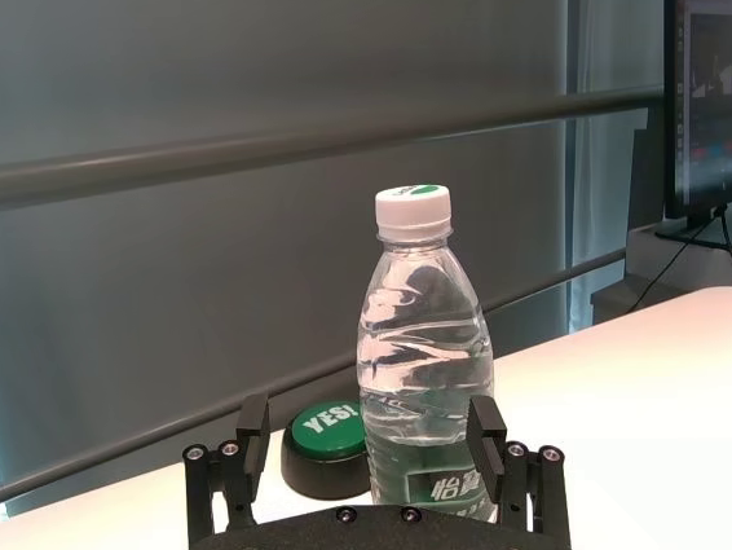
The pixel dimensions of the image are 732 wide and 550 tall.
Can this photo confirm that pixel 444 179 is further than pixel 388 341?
Yes

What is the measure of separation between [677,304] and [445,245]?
0.518 m

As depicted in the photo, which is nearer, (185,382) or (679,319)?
(679,319)

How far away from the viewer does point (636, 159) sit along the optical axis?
112.5 cm

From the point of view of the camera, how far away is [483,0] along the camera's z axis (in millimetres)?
1036

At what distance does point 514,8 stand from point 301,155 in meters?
0.718

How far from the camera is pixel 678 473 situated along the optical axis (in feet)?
1.166

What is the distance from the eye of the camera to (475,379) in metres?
0.222

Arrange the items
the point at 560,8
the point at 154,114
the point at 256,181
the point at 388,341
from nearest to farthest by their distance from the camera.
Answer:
the point at 388,341
the point at 154,114
the point at 256,181
the point at 560,8

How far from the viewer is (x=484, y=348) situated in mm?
227

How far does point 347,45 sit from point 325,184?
9.77 inches

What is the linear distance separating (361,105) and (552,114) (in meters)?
0.346

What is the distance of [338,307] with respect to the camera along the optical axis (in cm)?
101.1

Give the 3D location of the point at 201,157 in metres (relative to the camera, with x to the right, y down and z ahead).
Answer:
(-0.191, -0.136, 0.577)

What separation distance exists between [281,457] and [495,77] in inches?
38.40

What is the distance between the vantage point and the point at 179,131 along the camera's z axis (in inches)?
30.76

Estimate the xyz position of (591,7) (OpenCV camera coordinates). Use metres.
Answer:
(0.532, -0.632, 1.207)

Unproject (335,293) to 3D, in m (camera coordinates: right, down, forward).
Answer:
(-0.061, 0.036, 0.998)

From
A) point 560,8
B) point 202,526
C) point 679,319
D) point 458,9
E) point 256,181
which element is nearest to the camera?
point 202,526

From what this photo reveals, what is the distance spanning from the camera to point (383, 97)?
963 mm

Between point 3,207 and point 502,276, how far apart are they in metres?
1.036

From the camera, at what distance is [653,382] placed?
1.522 ft
